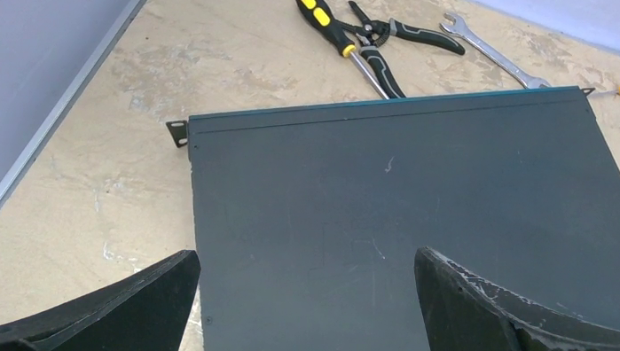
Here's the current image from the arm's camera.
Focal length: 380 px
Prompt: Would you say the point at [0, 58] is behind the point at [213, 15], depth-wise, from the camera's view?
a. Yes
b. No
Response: b

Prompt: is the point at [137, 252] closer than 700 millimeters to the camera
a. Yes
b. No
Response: a

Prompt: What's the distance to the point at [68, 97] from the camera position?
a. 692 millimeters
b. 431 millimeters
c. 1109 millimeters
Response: b

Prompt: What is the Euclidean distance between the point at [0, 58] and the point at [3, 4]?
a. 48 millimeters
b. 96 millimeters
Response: a

